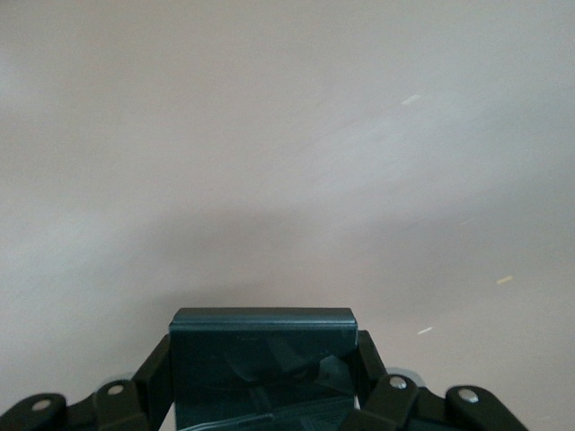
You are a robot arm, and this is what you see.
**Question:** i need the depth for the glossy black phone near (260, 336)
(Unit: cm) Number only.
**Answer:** 12.9

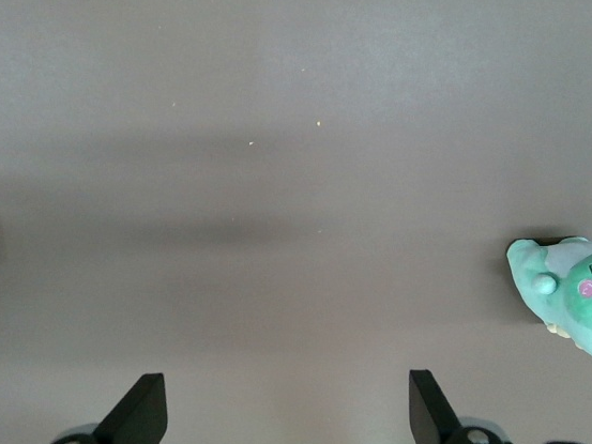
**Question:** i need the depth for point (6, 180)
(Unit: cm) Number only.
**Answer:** 52.1

